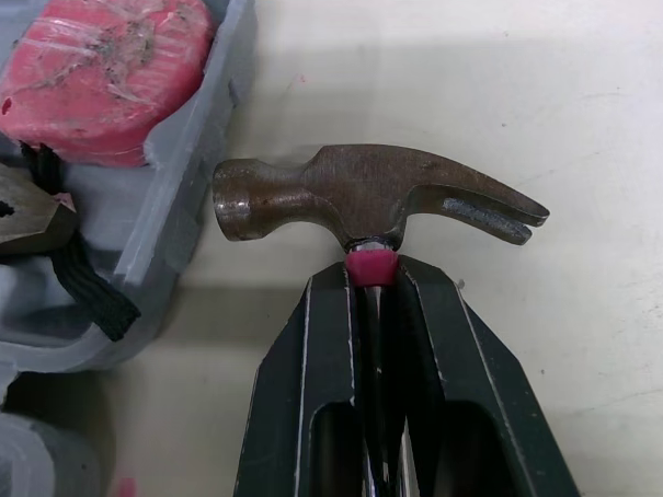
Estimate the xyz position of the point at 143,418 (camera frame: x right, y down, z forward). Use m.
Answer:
(-0.043, 0.038, 0.095)

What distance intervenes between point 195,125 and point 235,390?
0.07m

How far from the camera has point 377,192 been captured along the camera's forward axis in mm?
100

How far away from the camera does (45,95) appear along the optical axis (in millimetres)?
118

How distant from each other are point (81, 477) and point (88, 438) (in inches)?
0.44

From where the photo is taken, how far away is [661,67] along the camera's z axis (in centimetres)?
12.1

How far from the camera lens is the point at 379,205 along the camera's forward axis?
0.10 meters

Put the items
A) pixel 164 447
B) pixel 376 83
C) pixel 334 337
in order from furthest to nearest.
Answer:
pixel 376 83
pixel 164 447
pixel 334 337

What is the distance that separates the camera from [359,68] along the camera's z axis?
0.13 m

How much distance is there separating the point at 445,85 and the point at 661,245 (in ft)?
0.23

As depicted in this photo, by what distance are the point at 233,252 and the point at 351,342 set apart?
5.2 cm

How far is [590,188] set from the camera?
0.11 m

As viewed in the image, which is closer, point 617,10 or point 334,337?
point 334,337

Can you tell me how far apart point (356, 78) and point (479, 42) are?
1.57 inches

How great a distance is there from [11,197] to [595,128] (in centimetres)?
15.6

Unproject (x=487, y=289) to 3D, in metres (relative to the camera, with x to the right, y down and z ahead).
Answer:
(0.036, 0.010, 0.100)

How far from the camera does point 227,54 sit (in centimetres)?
11.6

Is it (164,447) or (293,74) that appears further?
(293,74)

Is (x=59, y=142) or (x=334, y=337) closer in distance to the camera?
(x=334, y=337)

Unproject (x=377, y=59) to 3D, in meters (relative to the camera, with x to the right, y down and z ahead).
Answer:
(0.014, -0.058, 0.131)

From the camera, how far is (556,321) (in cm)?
9.6

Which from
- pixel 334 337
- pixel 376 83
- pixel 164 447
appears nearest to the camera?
pixel 334 337

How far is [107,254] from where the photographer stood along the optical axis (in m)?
0.10
